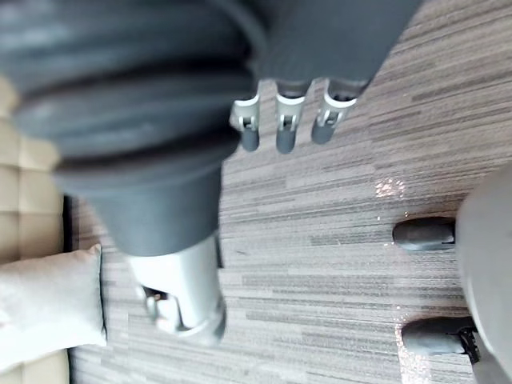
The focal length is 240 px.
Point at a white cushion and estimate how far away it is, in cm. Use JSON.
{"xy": [49, 307], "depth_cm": 88.1}
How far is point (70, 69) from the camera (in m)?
0.084
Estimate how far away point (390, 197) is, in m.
0.518
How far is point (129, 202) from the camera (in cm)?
8.6
